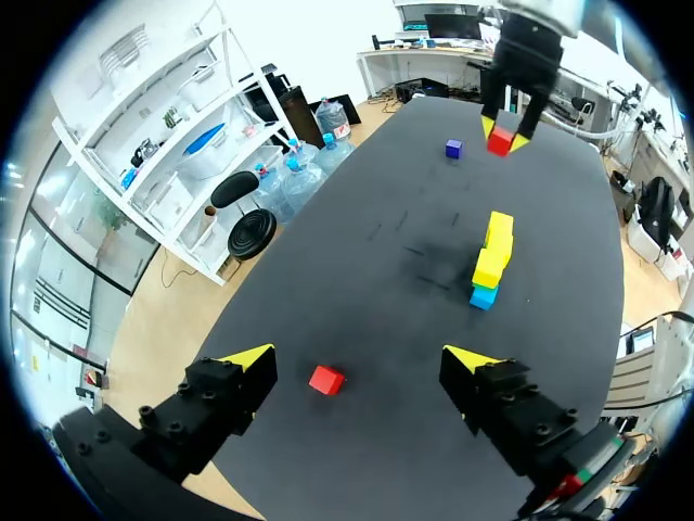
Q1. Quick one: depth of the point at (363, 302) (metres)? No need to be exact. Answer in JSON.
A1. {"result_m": 0.33}

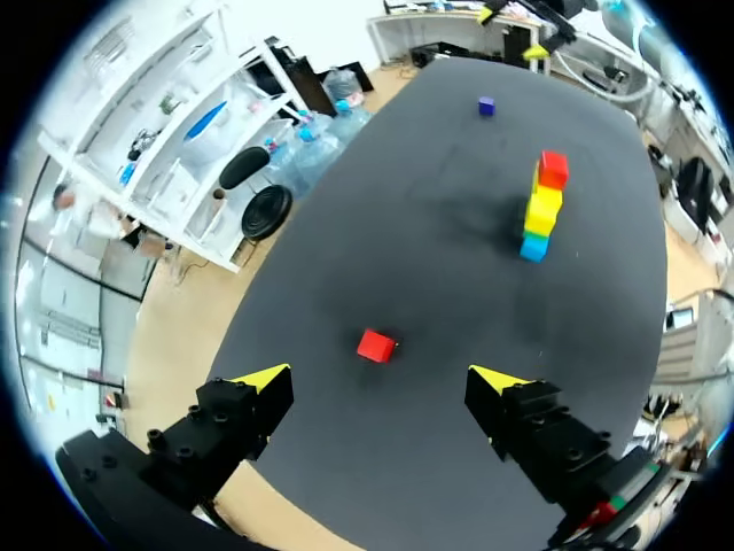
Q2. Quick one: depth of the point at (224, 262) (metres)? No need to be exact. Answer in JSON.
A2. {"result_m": 1.31}

